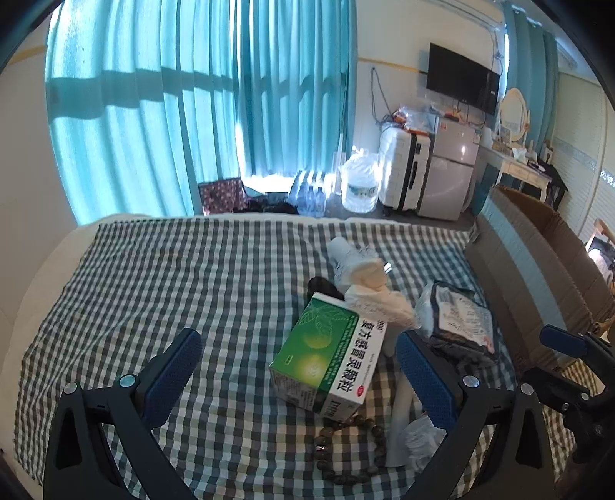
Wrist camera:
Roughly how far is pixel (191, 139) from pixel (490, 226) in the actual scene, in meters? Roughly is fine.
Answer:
That's roughly 1.47 m.
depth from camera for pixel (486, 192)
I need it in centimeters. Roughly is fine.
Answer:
Looks like 150 cm.
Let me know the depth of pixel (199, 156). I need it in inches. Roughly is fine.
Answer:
About 53 in.
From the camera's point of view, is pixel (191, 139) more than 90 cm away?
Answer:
Yep
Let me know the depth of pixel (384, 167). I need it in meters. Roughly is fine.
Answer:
The camera is 1.53 m from pixel (384, 167).
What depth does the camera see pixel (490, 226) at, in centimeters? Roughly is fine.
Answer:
I'd say 27 cm.
